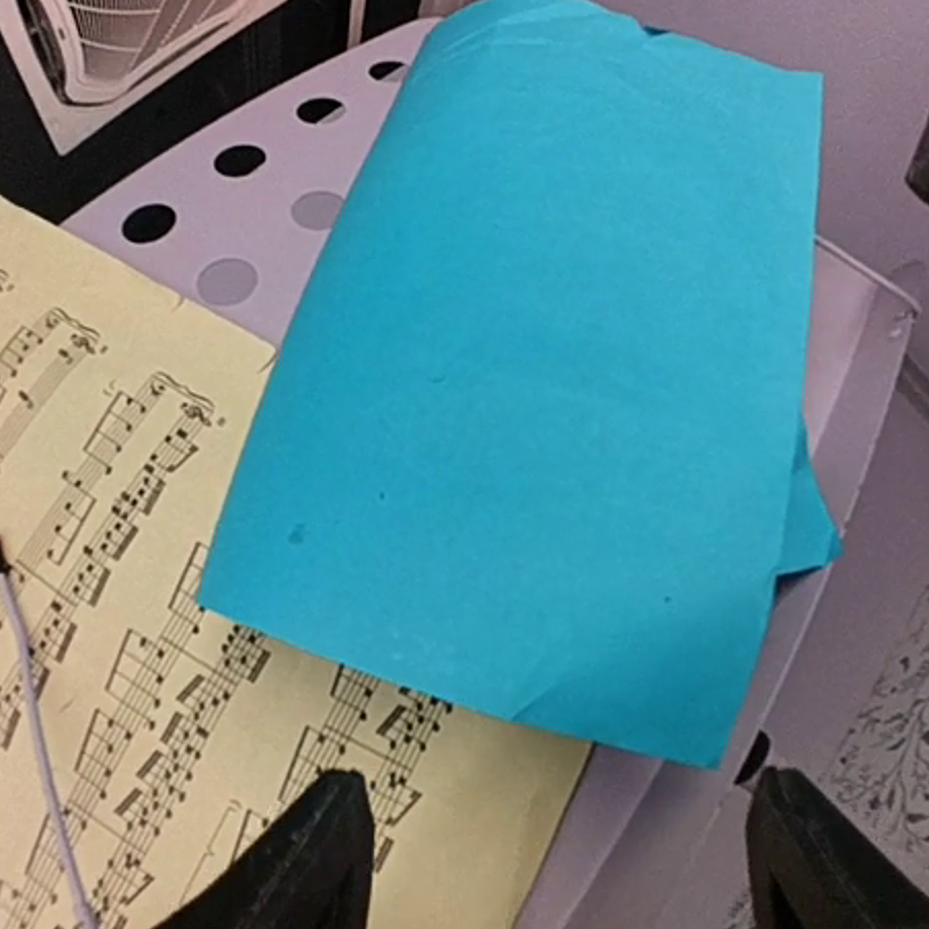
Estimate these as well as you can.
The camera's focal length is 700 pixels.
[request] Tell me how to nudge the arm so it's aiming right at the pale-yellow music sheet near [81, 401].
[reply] left by 5.2 inches; up by 1.1 inches
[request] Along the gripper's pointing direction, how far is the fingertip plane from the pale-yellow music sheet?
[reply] 3.6 inches
